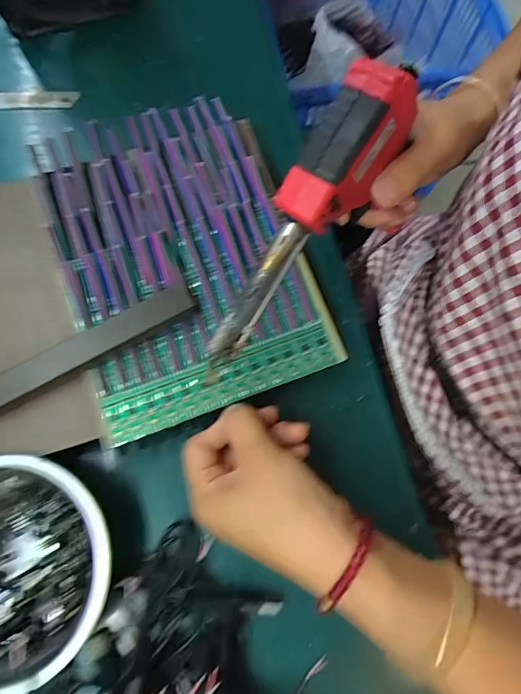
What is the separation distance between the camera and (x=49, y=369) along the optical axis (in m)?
0.259

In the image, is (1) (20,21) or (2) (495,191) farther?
(1) (20,21)

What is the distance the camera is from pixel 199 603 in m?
0.257

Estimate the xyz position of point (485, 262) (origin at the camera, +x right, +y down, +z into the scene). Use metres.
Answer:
(0.122, -0.046, 0.229)

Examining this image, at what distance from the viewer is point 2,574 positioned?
27.4 centimetres

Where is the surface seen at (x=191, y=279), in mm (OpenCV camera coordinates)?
(-48, -47, 296)

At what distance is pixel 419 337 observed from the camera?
360 millimetres

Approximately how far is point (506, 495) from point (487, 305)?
184 mm

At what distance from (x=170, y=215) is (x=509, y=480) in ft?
1.073

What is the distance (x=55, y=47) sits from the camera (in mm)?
393

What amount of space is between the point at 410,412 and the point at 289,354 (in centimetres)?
14.5

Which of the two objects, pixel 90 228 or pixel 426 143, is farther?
pixel 90 228

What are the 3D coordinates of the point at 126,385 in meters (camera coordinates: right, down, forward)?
(-0.089, 0.025, 0.278)

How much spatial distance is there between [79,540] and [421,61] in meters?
1.250

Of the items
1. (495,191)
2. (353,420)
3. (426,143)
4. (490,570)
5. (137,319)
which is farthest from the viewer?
(490,570)

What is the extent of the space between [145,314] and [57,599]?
0.186m

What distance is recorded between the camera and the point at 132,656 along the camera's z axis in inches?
9.28

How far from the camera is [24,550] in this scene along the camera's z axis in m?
0.279

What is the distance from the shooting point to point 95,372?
278 millimetres

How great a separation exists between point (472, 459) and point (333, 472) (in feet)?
0.412

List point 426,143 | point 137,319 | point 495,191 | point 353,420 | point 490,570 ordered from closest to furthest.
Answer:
point 495,191
point 426,143
point 137,319
point 353,420
point 490,570

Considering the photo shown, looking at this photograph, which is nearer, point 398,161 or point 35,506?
point 398,161

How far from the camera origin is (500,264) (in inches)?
8.48
